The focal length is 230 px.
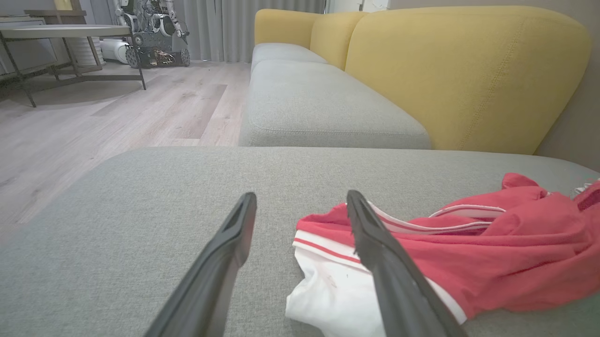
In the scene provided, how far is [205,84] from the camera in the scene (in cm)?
214.3

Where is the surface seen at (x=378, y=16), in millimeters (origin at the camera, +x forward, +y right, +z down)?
(1154, 403, -837)

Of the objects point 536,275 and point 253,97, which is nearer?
point 536,275

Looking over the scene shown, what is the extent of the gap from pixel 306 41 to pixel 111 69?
7.132 ft

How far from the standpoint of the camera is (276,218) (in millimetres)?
260

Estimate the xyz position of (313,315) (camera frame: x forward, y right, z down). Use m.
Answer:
(0.152, 0.009, 0.093)

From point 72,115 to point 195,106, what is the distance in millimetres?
723

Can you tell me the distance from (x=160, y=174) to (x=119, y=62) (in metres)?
3.390

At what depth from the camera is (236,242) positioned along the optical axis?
79mm

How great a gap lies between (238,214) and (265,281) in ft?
0.433

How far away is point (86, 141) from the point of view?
1.113 metres

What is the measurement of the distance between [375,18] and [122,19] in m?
3.037

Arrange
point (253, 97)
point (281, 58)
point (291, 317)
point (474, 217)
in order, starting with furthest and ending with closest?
point (281, 58)
point (253, 97)
point (474, 217)
point (291, 317)

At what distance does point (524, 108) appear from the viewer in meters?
0.576

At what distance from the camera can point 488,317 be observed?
0.187m

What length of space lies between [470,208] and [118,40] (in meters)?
3.714

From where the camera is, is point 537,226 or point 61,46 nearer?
point 537,226

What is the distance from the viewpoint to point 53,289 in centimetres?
18.2

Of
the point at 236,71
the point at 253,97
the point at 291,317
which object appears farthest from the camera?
the point at 236,71

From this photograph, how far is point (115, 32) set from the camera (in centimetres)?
153.7

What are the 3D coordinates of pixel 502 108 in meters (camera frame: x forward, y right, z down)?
(0.576, 0.528, -0.183)

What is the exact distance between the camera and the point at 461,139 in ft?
2.131

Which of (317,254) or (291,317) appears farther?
(317,254)
